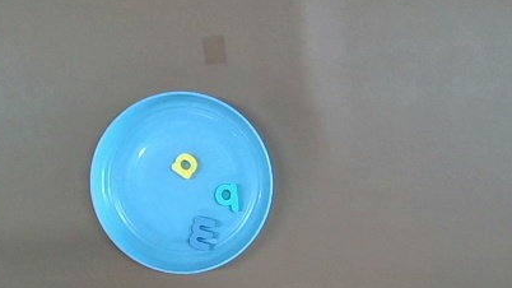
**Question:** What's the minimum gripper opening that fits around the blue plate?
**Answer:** 19.7 centimeters

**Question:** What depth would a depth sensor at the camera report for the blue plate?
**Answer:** 55.3 centimeters

